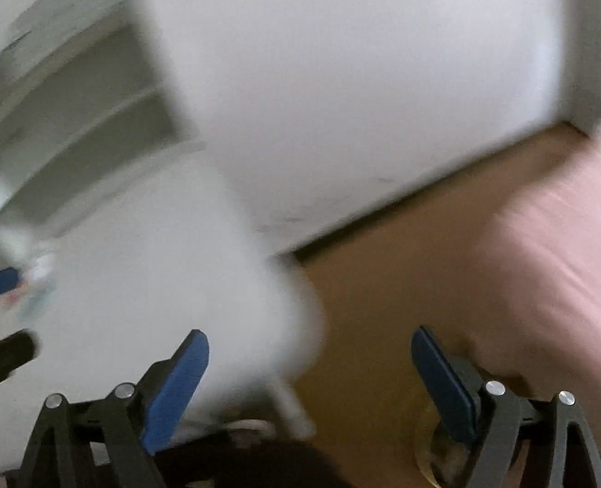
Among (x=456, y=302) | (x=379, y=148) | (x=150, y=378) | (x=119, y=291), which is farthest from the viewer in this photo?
(x=379, y=148)

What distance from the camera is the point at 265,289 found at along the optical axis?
0.623 feet

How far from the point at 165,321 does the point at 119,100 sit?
0.530m

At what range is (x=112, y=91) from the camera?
42.8 centimetres

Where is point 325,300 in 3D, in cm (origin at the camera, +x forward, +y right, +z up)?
(92.8, 8.2, -18.8)

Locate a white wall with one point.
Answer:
(355, 95)

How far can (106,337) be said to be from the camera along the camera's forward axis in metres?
0.188

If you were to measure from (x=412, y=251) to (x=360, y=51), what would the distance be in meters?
0.715

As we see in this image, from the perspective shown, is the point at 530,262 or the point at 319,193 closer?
the point at 530,262

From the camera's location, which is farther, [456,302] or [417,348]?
[456,302]

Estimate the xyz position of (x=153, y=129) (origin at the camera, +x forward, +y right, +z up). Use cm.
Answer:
(53.1, -32.9, 26.0)

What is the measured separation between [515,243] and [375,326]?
1.661 feet

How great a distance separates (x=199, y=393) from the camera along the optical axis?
0.485ft

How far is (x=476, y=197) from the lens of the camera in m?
1.116

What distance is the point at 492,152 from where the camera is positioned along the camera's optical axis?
1310mm

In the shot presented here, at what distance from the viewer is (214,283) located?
0.668ft

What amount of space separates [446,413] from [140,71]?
2.221 ft

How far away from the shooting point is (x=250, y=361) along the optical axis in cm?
15.4
